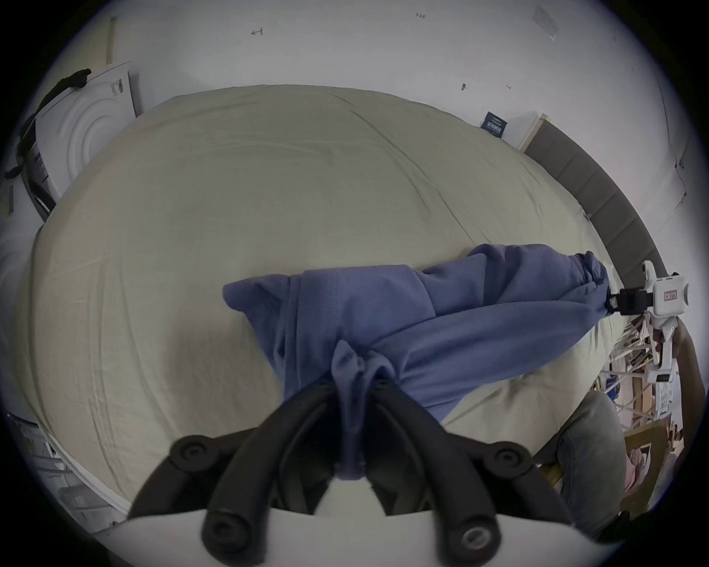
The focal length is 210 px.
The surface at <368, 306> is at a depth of 123 mm.
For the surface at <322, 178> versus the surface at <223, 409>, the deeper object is the surface at <322, 178>.
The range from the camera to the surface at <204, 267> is 134 mm.
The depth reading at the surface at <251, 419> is 96 mm.
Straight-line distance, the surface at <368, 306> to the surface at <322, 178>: 159 mm.
